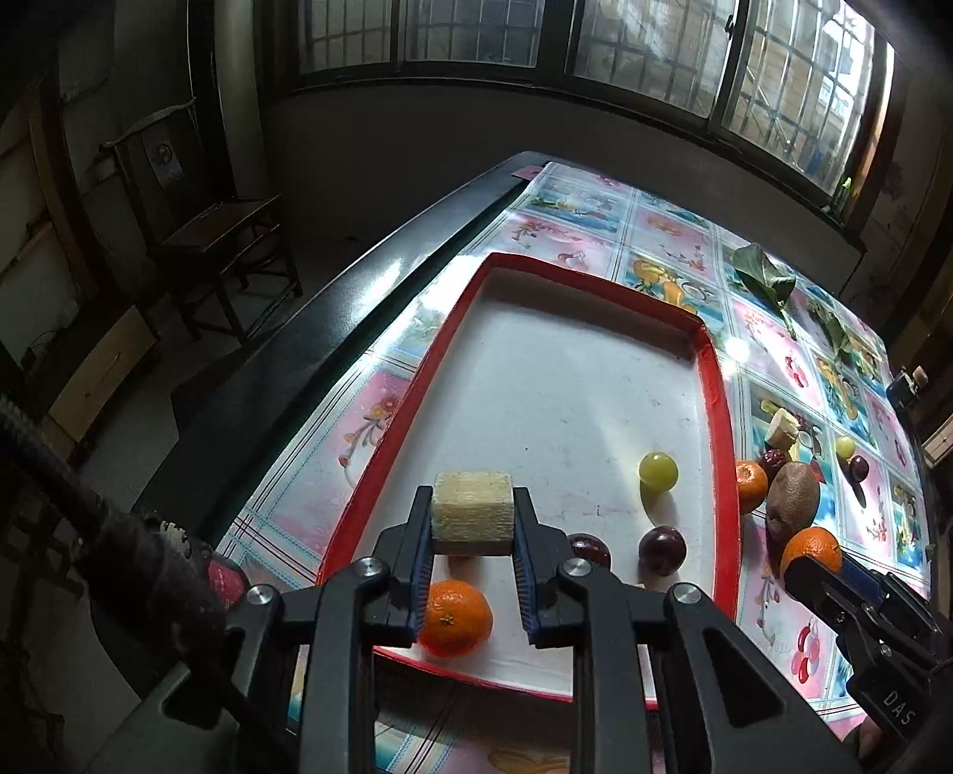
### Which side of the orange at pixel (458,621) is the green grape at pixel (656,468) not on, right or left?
left

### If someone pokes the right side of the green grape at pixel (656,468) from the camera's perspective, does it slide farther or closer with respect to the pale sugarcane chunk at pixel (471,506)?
closer

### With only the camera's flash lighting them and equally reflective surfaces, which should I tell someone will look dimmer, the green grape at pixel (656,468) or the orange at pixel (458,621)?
the green grape

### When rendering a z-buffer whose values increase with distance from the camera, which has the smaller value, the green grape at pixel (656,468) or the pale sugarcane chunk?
the pale sugarcane chunk

